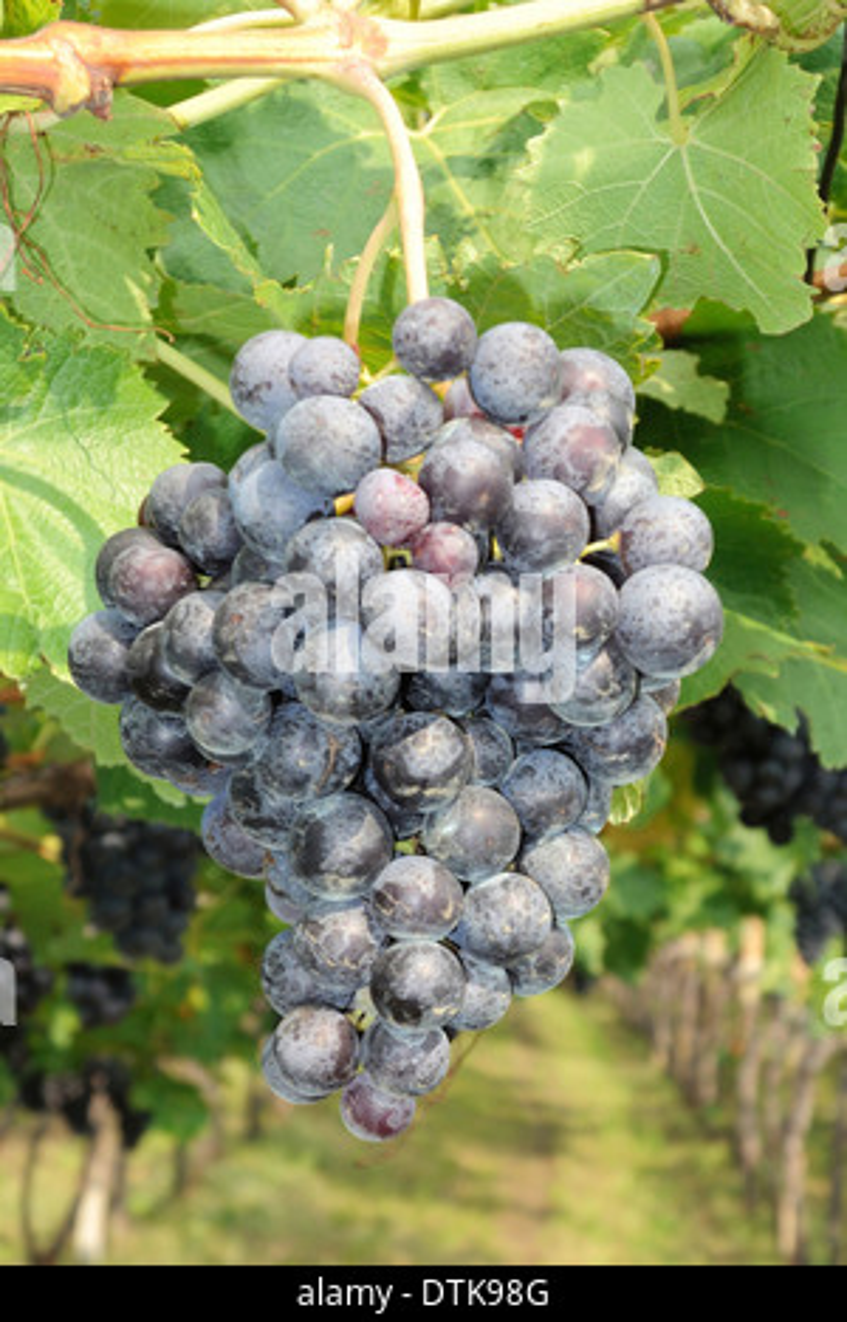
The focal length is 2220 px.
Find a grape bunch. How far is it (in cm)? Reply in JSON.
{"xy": [405, 679], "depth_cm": 37.1}
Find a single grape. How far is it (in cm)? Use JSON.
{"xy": [670, 622], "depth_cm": 36.5}
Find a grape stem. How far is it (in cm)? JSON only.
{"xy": [402, 173], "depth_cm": 38.1}
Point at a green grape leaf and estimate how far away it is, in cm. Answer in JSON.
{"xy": [690, 185], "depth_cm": 47.6}
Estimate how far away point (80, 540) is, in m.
0.45
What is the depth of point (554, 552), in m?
0.36
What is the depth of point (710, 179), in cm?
47.3
